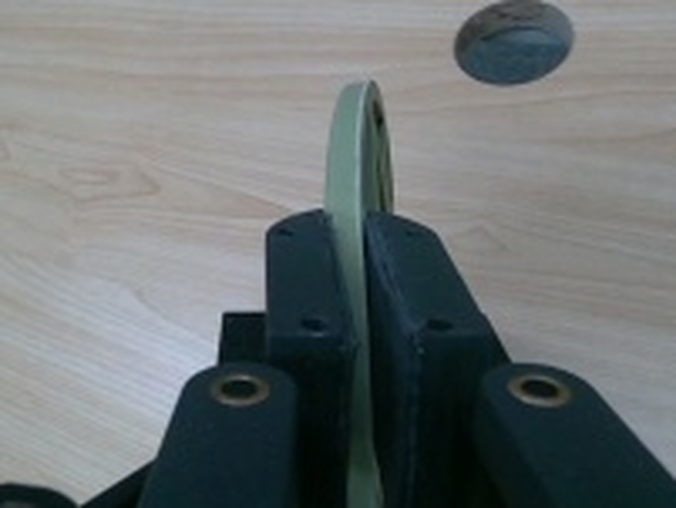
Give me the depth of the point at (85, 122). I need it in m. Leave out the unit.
0.363

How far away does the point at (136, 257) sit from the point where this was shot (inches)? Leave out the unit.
12.4

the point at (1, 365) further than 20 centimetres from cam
Yes.

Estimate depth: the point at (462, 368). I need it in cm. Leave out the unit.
7.9

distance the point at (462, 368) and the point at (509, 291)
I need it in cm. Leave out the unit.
19.2

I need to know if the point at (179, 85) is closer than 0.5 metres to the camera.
Yes.

